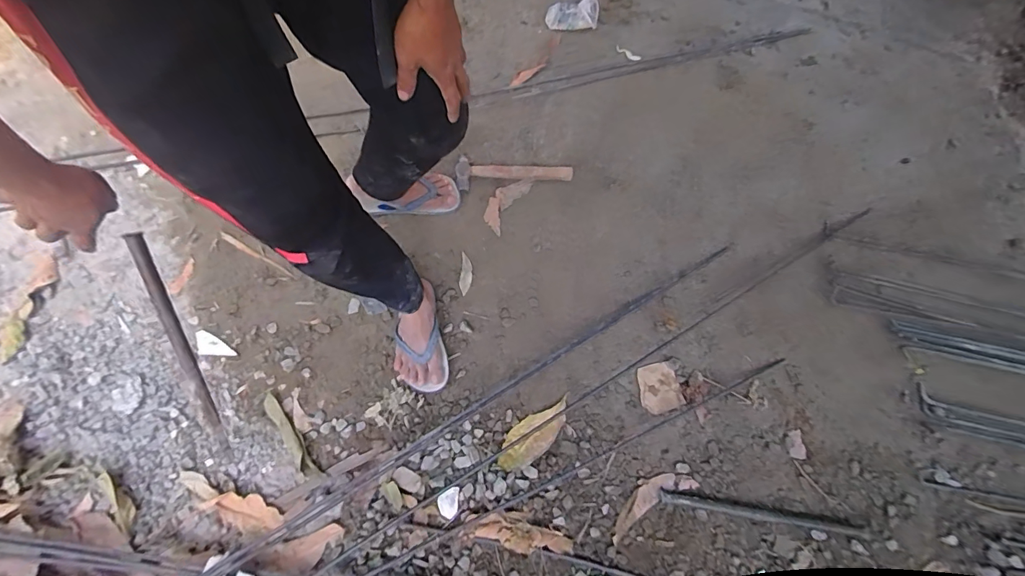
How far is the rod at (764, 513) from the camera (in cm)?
86.2
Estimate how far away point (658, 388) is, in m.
0.95
